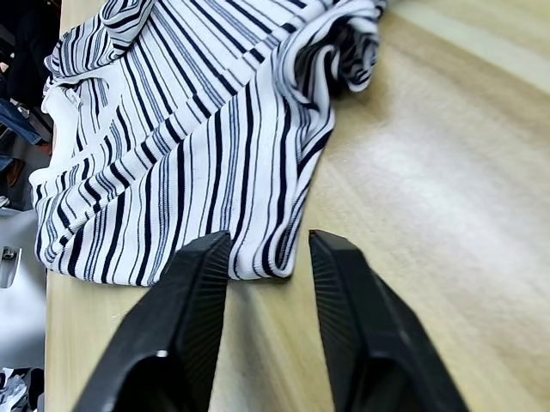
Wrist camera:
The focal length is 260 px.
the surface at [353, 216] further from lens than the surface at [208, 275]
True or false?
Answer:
true
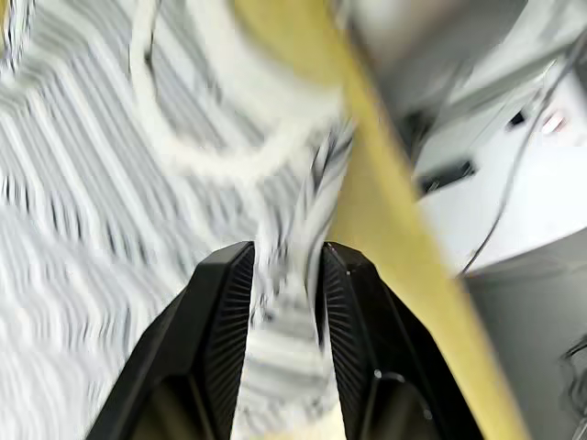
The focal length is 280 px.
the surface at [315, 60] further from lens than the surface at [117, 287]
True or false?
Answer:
false
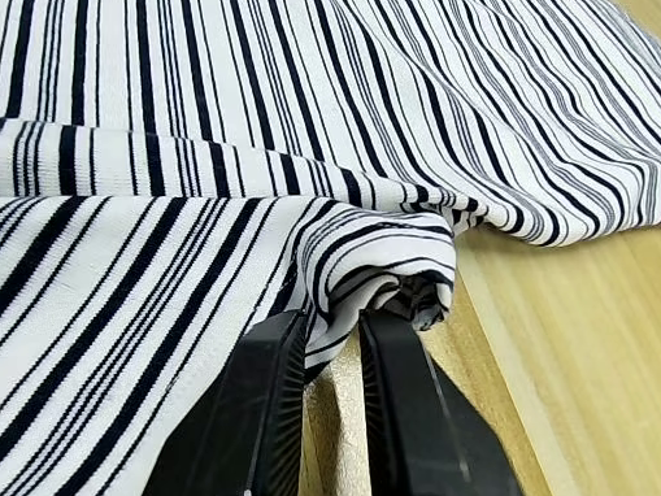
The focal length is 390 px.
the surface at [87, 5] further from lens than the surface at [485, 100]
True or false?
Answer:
false
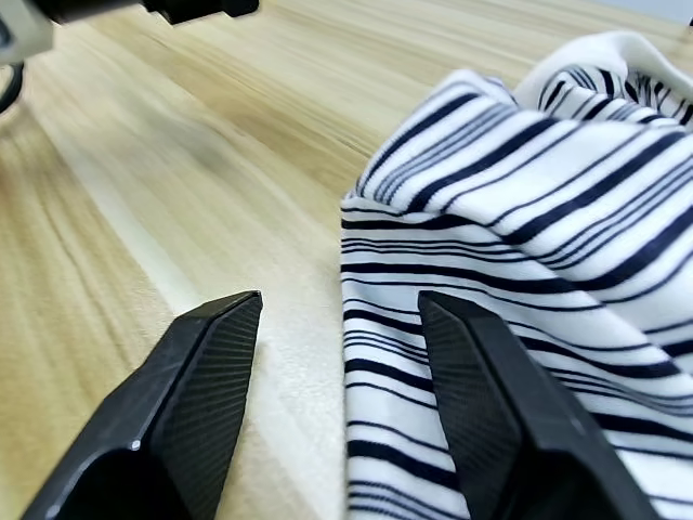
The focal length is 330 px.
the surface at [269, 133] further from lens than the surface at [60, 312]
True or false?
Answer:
true
